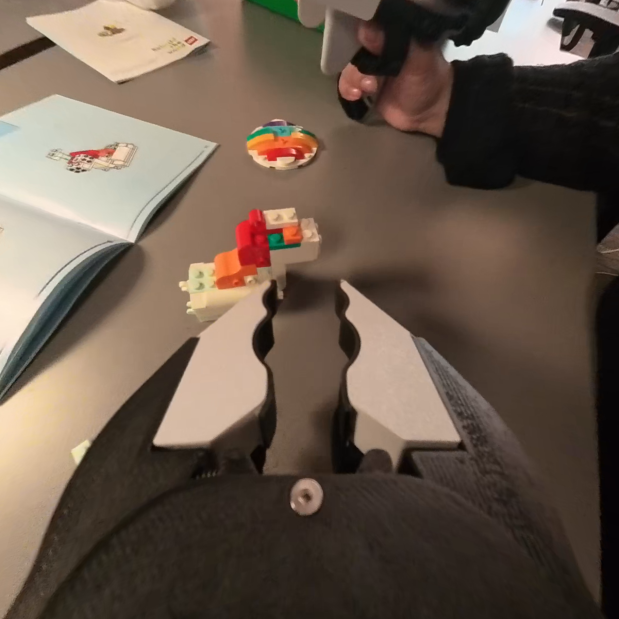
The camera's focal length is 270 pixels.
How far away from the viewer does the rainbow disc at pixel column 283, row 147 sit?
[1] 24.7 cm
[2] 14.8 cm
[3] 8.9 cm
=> 1
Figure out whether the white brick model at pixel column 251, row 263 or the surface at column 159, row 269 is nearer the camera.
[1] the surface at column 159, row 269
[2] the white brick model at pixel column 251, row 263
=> 2
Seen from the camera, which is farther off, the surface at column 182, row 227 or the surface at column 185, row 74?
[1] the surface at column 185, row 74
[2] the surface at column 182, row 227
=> 1
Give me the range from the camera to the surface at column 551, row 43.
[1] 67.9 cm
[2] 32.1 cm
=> 1
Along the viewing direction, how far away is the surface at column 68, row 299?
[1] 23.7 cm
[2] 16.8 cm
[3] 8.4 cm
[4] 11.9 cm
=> 2
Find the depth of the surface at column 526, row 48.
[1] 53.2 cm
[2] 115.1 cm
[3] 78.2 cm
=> 1
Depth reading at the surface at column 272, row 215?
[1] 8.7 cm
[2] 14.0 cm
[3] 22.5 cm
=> 2
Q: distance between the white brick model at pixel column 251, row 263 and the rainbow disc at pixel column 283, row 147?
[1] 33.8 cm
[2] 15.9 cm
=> 2
